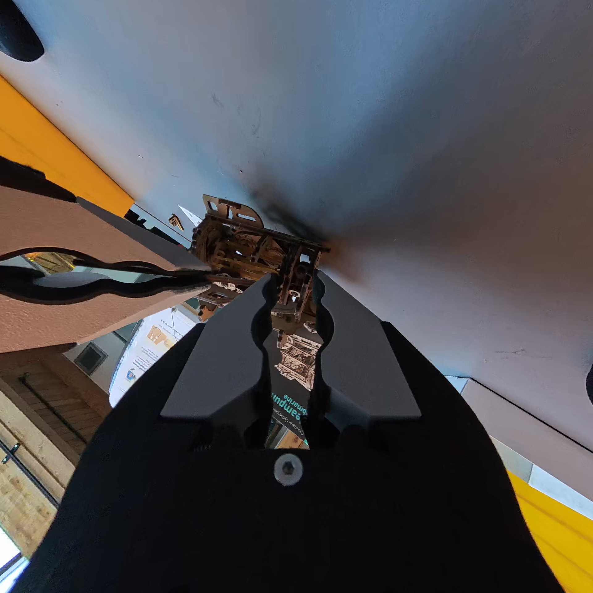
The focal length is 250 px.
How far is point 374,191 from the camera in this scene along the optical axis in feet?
0.322

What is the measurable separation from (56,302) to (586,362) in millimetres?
224

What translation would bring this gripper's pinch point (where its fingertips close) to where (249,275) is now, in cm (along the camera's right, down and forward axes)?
(-3.0, 0.1, 0.9)

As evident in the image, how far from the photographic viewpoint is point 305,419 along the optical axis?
367mm

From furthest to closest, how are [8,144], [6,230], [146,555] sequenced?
[8,144], [6,230], [146,555]

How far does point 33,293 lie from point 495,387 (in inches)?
11.36

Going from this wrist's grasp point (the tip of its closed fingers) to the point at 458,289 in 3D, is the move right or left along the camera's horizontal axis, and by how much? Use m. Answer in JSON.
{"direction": "right", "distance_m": 0.078}

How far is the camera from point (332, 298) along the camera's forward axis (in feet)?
0.357

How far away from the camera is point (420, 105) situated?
0.209 feet

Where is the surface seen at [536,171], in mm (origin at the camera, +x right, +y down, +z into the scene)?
(59, -31, 61)

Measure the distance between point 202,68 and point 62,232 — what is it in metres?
0.084

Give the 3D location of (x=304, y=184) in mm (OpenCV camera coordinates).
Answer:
(4, -55, 122)

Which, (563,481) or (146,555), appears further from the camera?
(563,481)

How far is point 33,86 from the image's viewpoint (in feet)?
0.855

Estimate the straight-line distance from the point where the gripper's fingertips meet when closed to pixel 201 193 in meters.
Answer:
0.139

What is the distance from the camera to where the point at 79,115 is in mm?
251

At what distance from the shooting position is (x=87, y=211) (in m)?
0.098

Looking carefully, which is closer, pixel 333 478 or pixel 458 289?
pixel 333 478

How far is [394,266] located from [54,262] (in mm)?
4937

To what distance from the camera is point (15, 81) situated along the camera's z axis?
0.284 metres

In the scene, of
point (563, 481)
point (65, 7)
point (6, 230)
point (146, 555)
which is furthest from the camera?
point (563, 481)

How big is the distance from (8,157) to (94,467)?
502mm

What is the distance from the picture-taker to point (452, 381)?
0.765 feet

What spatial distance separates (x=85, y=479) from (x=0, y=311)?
81 mm

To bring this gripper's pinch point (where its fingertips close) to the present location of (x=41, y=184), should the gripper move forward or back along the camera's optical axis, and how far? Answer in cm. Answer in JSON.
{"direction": "back", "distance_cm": 6.4}

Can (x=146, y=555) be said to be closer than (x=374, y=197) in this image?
Yes

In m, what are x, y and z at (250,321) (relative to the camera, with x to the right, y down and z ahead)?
(-0.018, 0.010, 0.096)
